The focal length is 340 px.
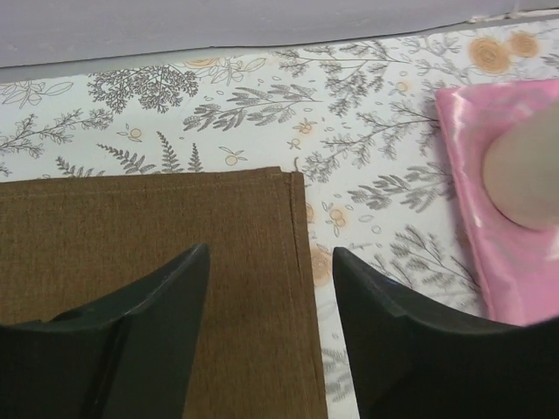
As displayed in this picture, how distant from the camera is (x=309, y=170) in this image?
26.0 cm

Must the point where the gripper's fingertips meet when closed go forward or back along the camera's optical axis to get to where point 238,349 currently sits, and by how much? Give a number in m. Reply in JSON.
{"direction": "forward", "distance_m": 0.074}

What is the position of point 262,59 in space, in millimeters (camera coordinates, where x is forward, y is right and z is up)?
(280, -8, 126)

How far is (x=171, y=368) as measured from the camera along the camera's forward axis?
0.322ft

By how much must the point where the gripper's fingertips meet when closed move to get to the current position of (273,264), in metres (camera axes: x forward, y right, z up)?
(0.090, 0.002, -0.018)

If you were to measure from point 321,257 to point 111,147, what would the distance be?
0.172 meters

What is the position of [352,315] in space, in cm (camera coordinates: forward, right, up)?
(11.3, 2.6, -3.4)

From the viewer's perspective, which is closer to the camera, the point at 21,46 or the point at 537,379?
the point at 537,379

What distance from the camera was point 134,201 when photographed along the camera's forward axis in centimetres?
24.0

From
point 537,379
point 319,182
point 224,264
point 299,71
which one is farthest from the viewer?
point 299,71

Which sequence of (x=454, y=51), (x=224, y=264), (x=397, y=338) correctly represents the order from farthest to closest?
(x=454, y=51) > (x=224, y=264) > (x=397, y=338)

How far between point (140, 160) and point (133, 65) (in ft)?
0.273

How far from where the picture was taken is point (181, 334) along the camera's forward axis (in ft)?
0.354

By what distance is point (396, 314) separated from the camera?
76mm

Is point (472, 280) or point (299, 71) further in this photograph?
point (299, 71)

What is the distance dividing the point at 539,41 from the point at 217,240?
1.145ft

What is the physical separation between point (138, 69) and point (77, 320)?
0.812ft

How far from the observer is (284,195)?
25.2 cm

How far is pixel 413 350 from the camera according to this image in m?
0.065

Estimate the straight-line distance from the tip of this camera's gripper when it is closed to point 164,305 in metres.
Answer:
0.064

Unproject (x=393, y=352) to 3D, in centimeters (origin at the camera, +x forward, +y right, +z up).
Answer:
(7.5, 2.7, -3.1)

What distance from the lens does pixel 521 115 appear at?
27.3 centimetres

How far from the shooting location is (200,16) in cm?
26.1

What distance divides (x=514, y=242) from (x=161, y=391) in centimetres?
26.7

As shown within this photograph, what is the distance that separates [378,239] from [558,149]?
12.1cm

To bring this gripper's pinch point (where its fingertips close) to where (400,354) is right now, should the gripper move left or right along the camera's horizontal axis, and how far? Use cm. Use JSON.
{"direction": "right", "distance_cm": 2.8}

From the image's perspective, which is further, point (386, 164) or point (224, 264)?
point (386, 164)
